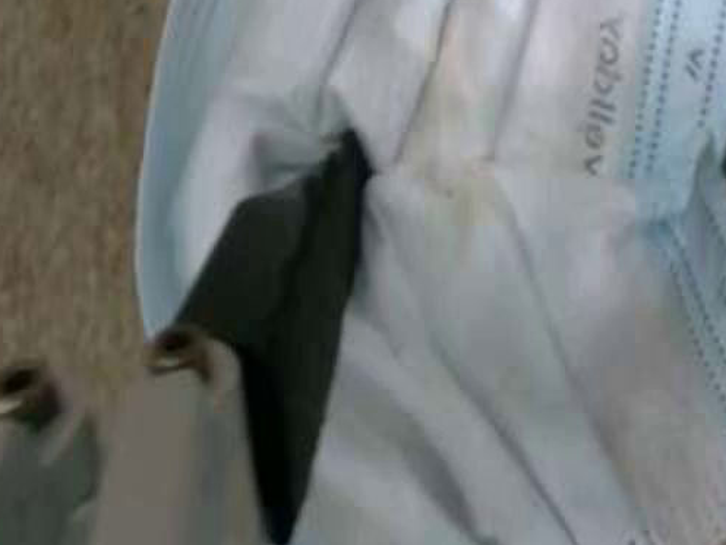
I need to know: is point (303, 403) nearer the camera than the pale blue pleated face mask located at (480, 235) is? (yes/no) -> yes
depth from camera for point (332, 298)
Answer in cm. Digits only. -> 11.5
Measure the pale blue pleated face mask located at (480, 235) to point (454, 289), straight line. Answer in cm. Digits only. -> 0.9
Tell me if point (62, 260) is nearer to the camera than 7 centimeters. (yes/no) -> no
